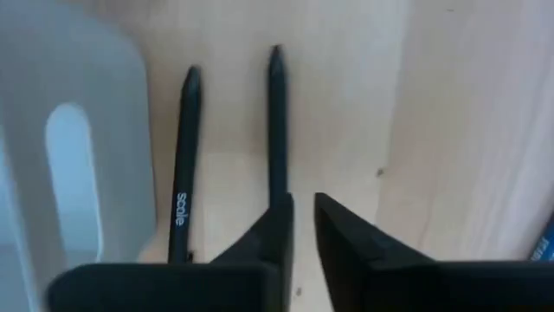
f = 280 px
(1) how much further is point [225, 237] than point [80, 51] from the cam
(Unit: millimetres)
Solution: 62
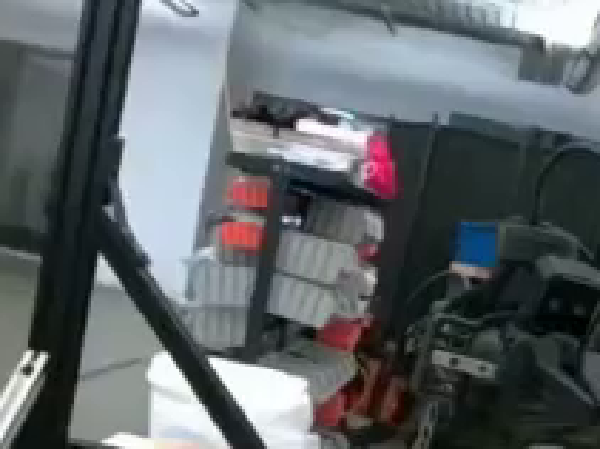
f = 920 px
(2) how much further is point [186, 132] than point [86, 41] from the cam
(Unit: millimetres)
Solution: 4455
